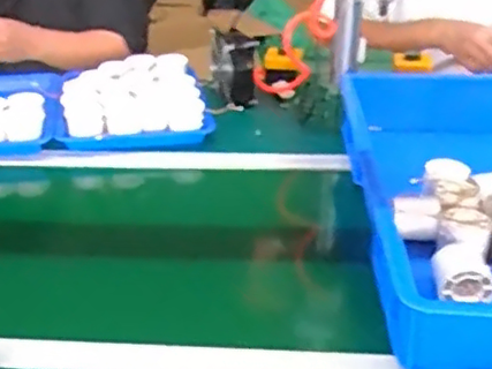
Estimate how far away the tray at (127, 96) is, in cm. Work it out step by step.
Opposite edges: (60, 105), (204, 100)
True size ≈ 24.1 cm
Size in pixels = √((204 - 60)² + (105 - 100)²) = 144 px
Focal length ≈ 730 px
Depth = focal length · true size / size in pixels = 730 · 24.1 / 144 = 122.2 cm
